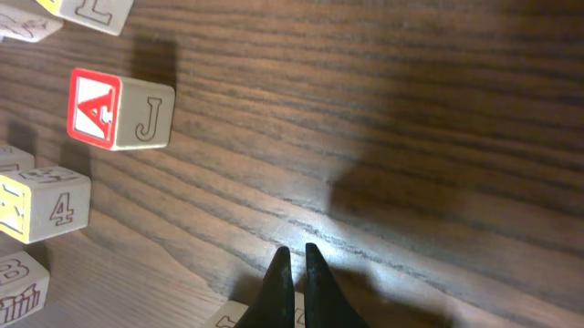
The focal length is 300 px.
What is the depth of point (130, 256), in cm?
16.3
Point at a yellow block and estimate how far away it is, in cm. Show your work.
Pixel: (15, 191)
Edges: (15, 181), (15, 238)
Size in the image = 238 − 181 = 57 px
Actual size ≈ 2.9 cm
Distance = focal length × actual size ÷ size in the image = 300 × 2.9 ÷ 57 = 15.3 cm
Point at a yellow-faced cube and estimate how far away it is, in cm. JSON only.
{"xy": [46, 194], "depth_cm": 14.8}
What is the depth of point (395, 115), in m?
0.107
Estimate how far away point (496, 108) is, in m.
0.095
